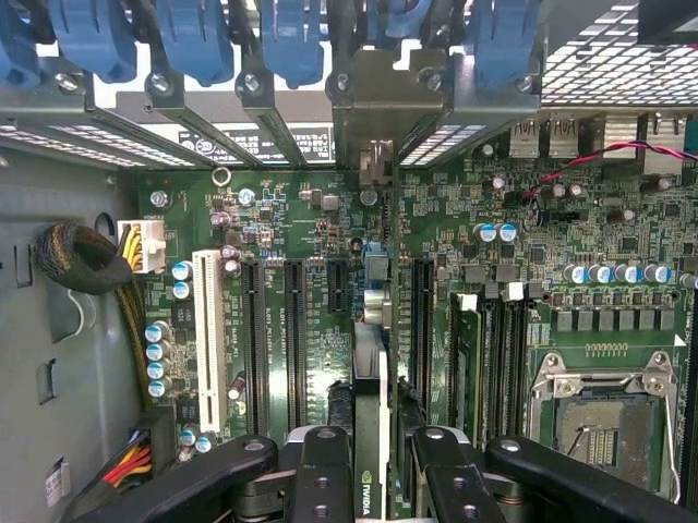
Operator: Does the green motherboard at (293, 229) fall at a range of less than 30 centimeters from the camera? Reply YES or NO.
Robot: YES
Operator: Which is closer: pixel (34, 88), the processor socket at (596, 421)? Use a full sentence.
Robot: Comparing pixel (34, 88) with the processor socket at (596, 421), the nearer to the camera is pixel (34, 88).
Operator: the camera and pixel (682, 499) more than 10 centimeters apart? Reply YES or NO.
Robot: YES
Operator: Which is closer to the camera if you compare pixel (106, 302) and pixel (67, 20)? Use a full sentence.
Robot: Of the two, pixel (106, 302) and pixel (67, 20), the one nearest the camera is pixel (67, 20).
